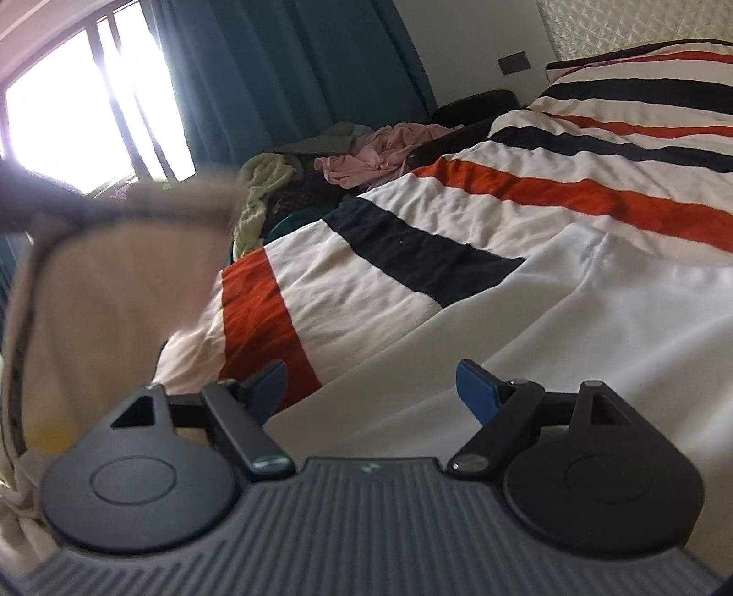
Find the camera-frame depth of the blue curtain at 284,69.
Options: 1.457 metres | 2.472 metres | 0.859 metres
1.457 metres
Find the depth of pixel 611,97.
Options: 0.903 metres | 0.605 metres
0.605 metres
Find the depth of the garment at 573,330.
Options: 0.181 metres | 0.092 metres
0.181 metres
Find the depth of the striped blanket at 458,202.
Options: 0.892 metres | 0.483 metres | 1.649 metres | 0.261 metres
0.483 metres
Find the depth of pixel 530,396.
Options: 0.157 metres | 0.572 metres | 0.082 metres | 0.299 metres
0.082 metres
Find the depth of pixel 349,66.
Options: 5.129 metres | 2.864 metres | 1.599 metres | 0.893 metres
1.599 metres
